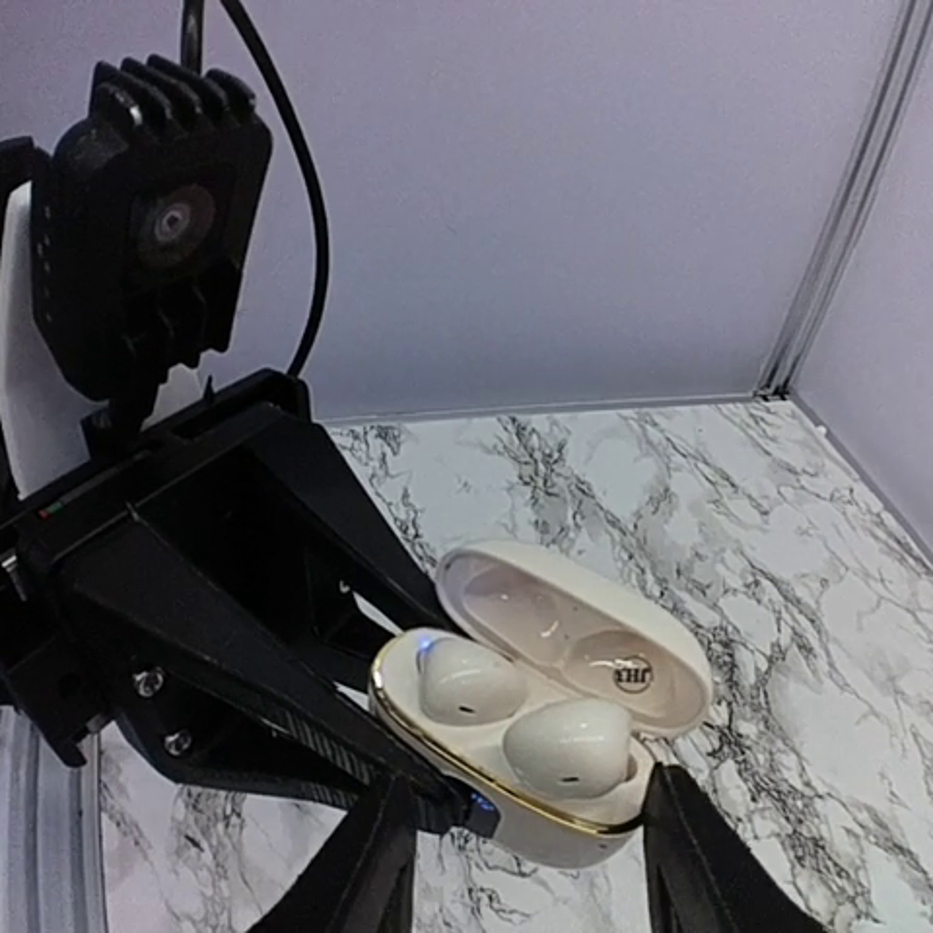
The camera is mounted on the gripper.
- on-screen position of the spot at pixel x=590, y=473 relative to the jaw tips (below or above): Above.
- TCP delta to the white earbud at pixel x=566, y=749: Right: 5 millimetres, then up: 11 millimetres, then forward: 1 millimetre.
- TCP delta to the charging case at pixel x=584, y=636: Right: 9 millimetres, then up: 14 millimetres, then forward: 24 millimetres.
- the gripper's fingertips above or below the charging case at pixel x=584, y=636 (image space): Below.
